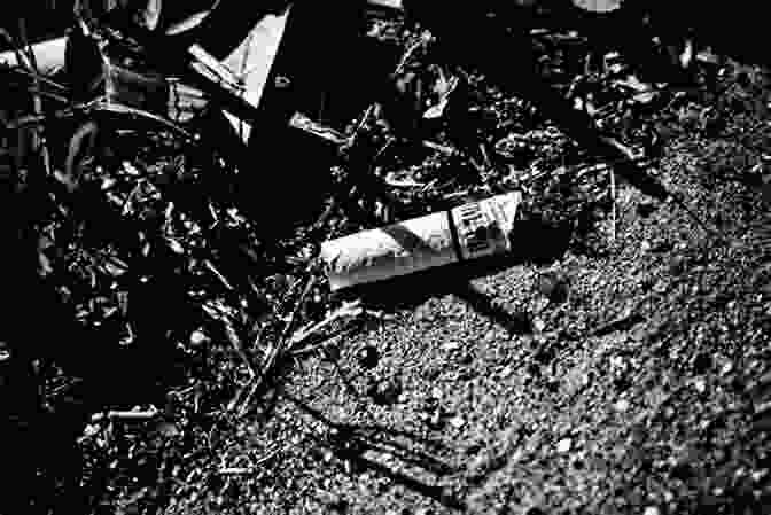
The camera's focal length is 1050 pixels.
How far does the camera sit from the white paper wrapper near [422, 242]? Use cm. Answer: About 43.5cm from the camera.
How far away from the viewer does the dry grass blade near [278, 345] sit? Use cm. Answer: Estimated at 44.0cm.
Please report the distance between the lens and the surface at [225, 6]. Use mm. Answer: About 494mm from the camera.
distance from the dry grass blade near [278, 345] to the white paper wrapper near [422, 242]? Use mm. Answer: Straight line: 74mm.
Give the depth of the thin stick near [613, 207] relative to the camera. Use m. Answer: Depth: 0.432m.
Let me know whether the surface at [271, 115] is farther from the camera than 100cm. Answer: No.
